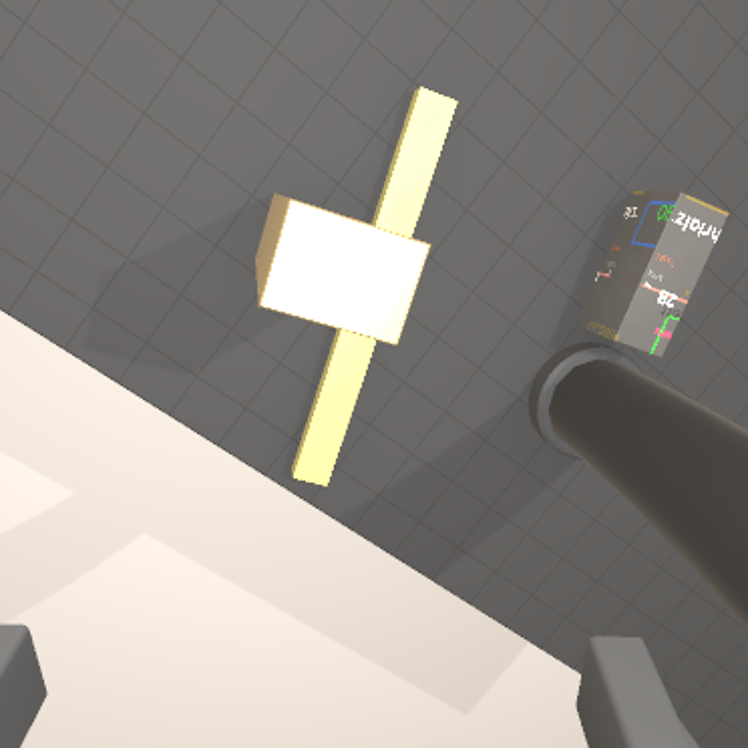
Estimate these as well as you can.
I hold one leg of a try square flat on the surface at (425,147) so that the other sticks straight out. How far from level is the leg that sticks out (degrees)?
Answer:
90°
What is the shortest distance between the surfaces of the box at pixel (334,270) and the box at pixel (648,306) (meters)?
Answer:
0.18 metres
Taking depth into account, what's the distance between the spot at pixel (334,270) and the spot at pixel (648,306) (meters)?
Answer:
0.27 metres
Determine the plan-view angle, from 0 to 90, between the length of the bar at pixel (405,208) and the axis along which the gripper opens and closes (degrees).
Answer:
72°
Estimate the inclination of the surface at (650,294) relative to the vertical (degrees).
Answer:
89°
